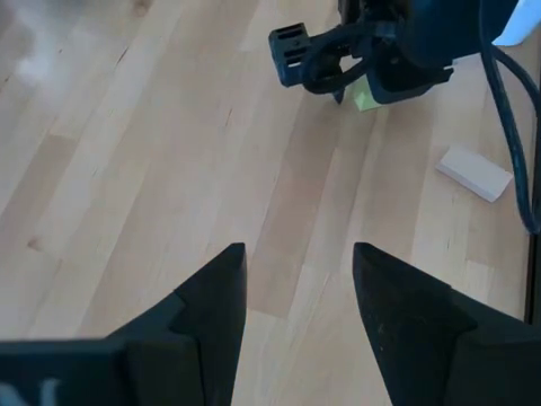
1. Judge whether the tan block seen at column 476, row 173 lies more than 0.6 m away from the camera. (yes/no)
No
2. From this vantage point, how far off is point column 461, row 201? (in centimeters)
Approximately 35.1 cm.
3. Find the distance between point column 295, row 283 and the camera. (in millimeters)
Its depth is about 339 mm.
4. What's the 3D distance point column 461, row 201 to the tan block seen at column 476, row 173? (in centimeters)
Approximately 3.0 cm.
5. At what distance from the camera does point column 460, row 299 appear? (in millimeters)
Somewhere near 70 mm.
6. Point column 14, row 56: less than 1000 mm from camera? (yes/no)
Yes
